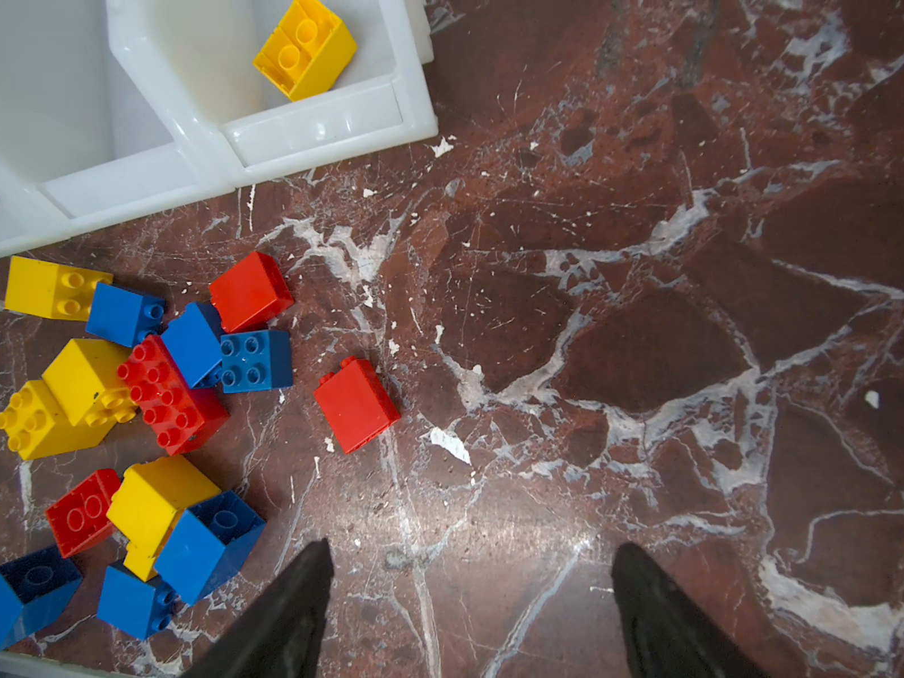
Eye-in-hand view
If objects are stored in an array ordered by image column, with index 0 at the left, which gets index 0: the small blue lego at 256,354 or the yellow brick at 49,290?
the yellow brick
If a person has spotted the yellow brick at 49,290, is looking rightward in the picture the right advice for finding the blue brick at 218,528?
yes
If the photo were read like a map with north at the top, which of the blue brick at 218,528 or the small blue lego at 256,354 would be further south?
the blue brick
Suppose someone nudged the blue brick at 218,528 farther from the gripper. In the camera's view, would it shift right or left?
left
